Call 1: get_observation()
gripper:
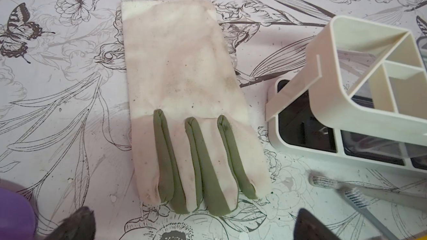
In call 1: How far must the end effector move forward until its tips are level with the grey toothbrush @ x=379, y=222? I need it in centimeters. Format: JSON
{"estimate_cm": 8.2}
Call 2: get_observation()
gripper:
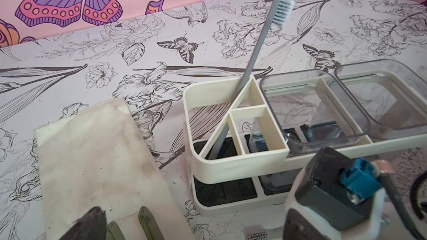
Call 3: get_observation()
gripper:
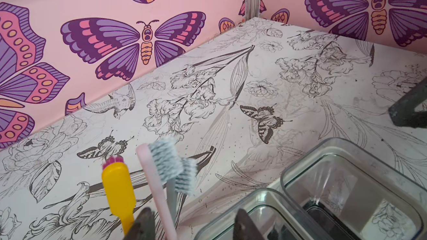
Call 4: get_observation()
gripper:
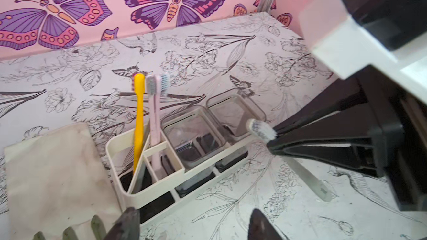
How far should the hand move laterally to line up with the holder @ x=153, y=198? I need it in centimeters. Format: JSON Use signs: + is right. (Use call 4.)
{"right_cm": -4.8}
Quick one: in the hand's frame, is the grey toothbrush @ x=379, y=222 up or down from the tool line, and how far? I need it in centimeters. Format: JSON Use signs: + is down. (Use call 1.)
{"down_cm": 12.0}
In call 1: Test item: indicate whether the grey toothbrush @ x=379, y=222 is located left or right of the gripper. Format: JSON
{"estimate": "right"}
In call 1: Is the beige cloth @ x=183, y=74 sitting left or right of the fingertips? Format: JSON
{"estimate": "left"}
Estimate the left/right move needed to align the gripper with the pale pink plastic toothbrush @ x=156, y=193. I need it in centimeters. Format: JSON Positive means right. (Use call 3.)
{"right_cm": -1.8}
